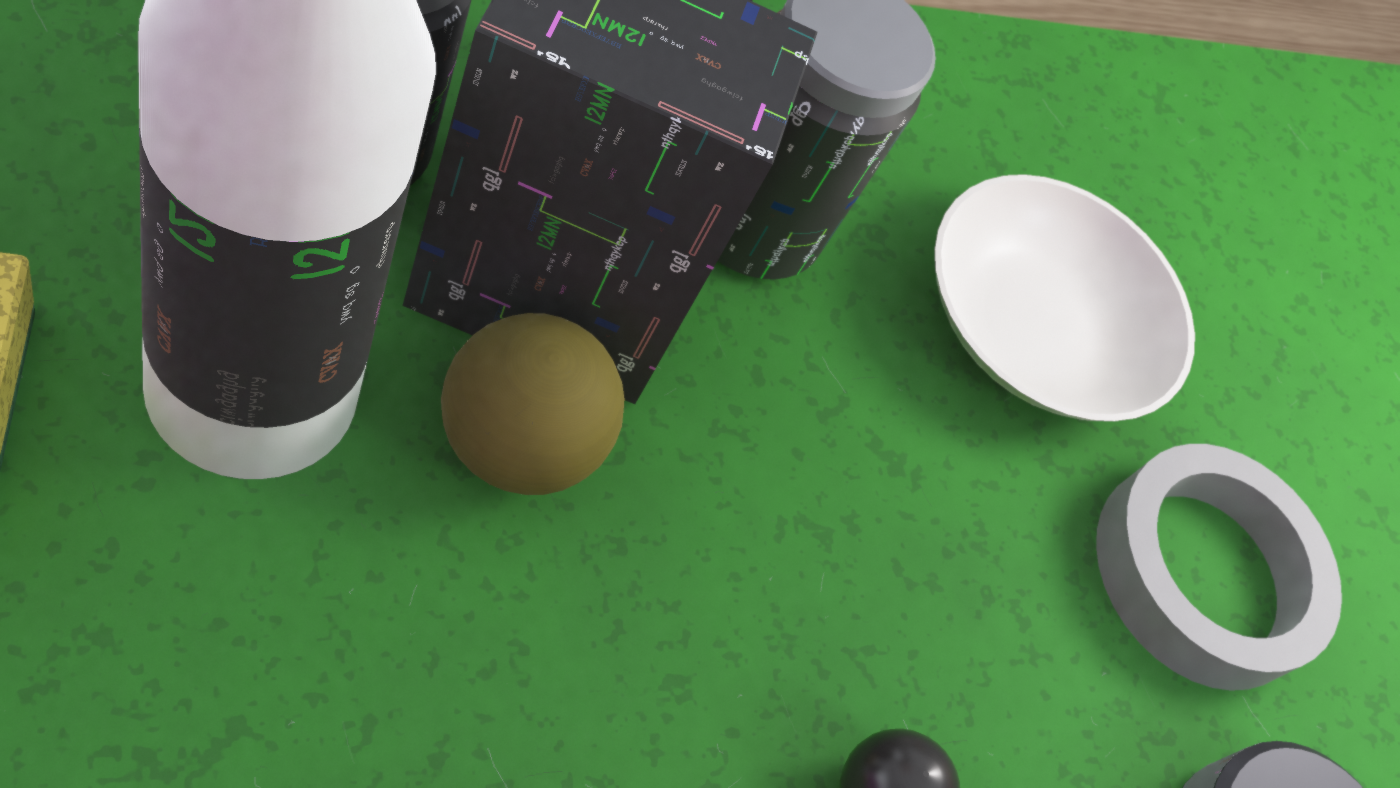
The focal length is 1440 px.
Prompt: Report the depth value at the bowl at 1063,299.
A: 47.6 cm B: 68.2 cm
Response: B

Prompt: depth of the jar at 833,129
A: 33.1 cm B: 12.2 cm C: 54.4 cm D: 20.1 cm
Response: C

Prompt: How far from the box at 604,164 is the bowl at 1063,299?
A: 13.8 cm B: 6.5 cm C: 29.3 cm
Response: C

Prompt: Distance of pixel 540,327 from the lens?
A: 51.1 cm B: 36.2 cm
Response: A

